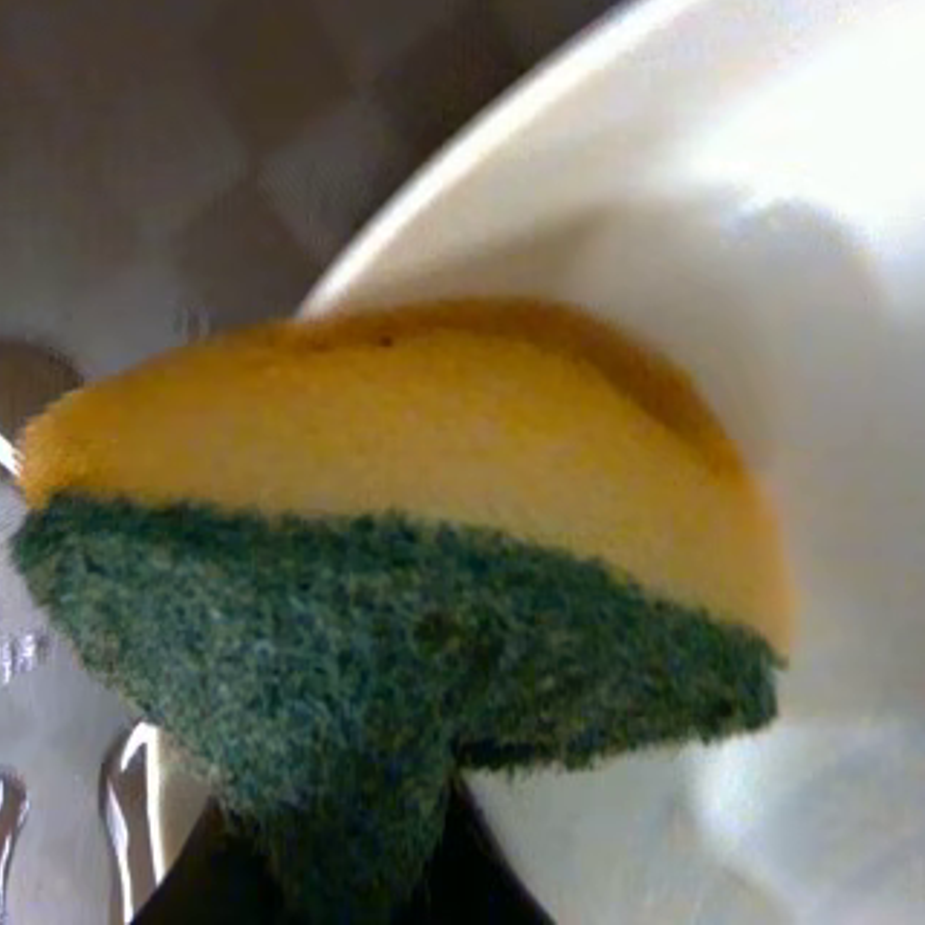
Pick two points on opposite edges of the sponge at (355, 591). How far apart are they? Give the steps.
True span ≈ 5.7 cm
Endpoints: (138, 703), (706, 412)
Span in the image = √((706 - 138)² + (703 - 412)²) = 638 px
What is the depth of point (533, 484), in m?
0.076
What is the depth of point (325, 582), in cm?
6.8
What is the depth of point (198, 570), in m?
0.069
